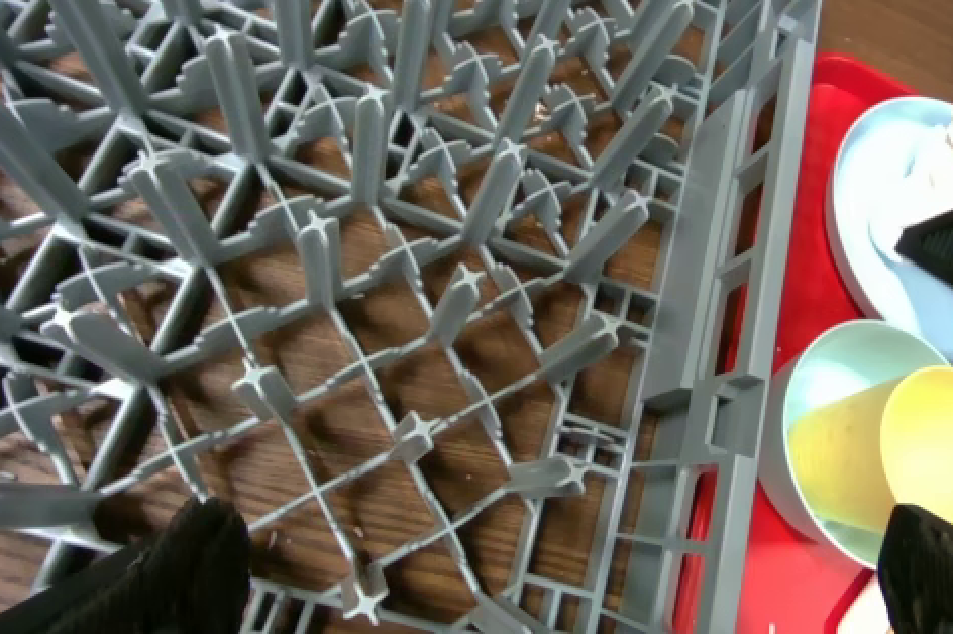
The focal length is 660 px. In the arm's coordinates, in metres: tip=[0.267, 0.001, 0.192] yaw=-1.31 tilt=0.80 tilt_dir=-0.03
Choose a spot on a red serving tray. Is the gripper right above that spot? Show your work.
Red serving tray: pixel (802, 580)
Going straight down, the gripper lands at: (424, 521)
Offset right in the picture ≈ 0.189 m
Offset up in the picture ≈ -0.027 m
Picture right, in the arm's axes = (cos(yaw), sin(yaw)) = (cos(-1.31), sin(-1.31)) = (0.258, -0.966)
Picture up, in the arm's axes = (-sin(yaw), cos(yaw)) = (0.966, 0.258)
Move = offset right · picture right + offset up · picture up = 0.189 · (0.258, -0.966) + (-0.027) · (0.966, 0.258) = (0.023, -0.190) m
Target = tip + move = (0.267, 0.001) + (0.023, -0.190) = (0.290, -0.189) m
Distance to move = √(0.023² + (-0.190)²) = 0.191 m
Lined up (within 0.02 m)? 0.191 ≥ 0.02, so no
